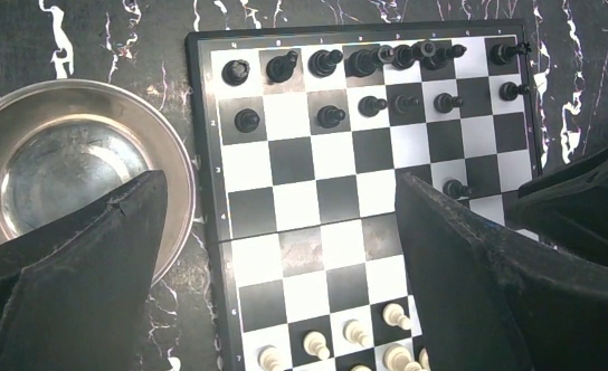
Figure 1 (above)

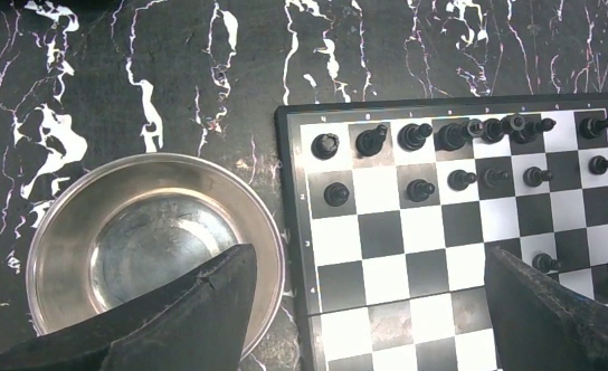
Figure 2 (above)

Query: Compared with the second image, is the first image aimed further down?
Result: yes
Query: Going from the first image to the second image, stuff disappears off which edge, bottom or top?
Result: bottom
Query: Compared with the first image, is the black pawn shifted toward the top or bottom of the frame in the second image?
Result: bottom
